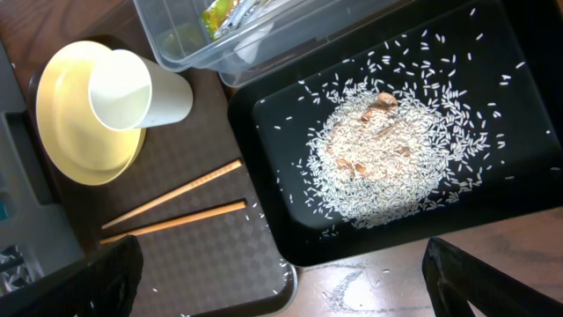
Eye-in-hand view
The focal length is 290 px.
(1) In the wrist image, what vertical offset does the black tray seen at <521, 25> have from the end effector's pointing axis?
Solution: Target offset 7.3 centimeters up.
(2) Tell me the sideways offset of the thin wooden chopstick seen at <233, 165> relative to the end effector.
Solution: Around 5.4 centimeters left.
(3) Is the thin wooden chopstick seen at <233, 165> still farther away than 9 centimeters along the line the tool tip is pointing?
Solution: Yes.
(4) How much lateral travel brings the tool tip in line with the black tray seen at <521, 25>?
Solution: Should be 19.8 centimeters right.
(5) How far is it, along the gripper's heading, from the fingertips to the black tray seen at <521, 25>?
Solution: 18.6 centimeters.
